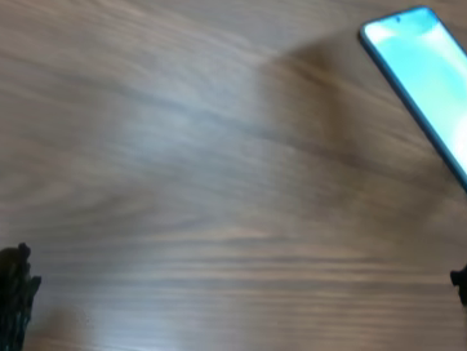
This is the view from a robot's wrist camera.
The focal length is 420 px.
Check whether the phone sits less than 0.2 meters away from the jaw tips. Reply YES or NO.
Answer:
NO.
